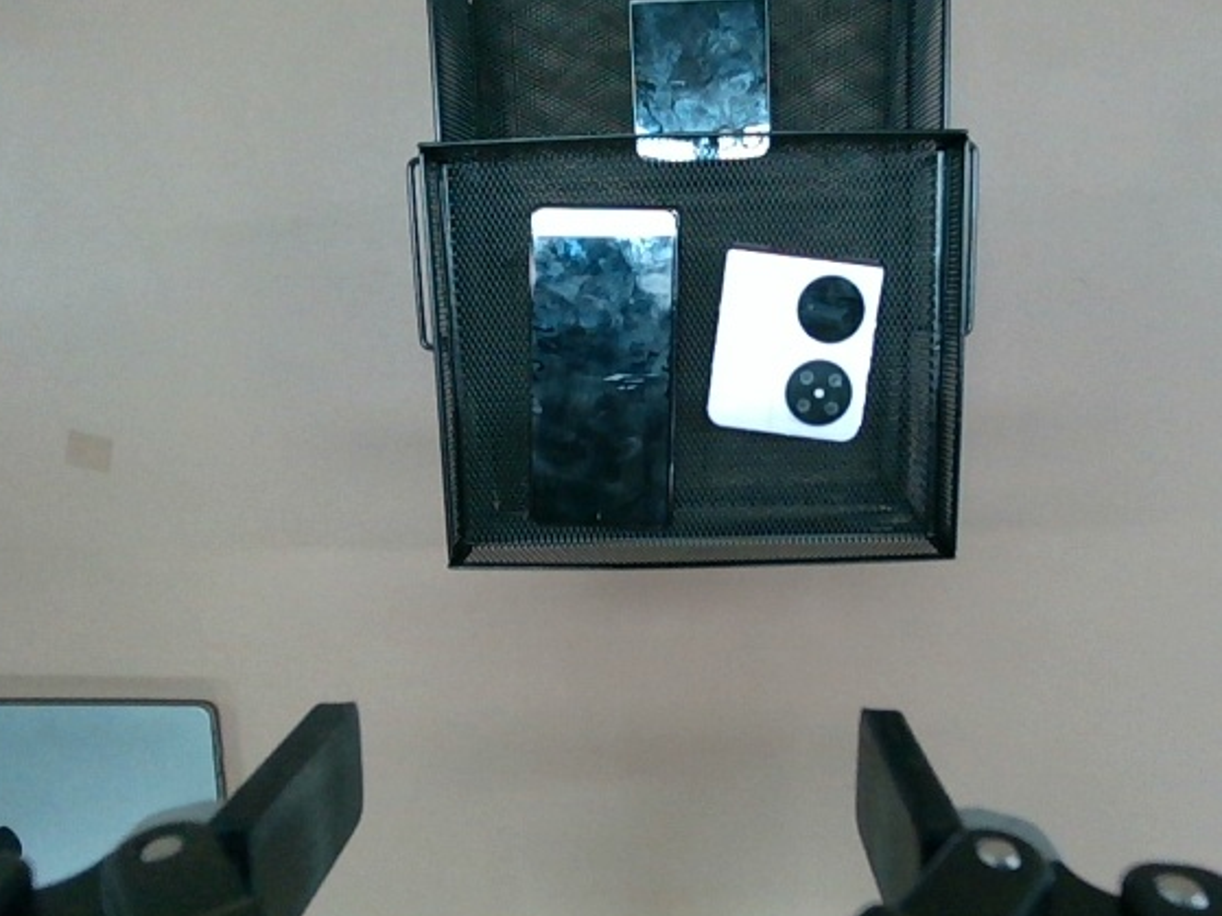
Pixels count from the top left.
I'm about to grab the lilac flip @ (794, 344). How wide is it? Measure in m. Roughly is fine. ~0.08 metres
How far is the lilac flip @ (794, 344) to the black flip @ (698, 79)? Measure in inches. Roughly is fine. ~6 inches
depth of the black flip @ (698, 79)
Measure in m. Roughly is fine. ~0.45 metres
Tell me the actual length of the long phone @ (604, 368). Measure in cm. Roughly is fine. ~16 centimetres
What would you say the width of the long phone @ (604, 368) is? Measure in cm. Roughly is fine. ~7 centimetres
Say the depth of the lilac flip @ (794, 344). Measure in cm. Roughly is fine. ~40 centimetres
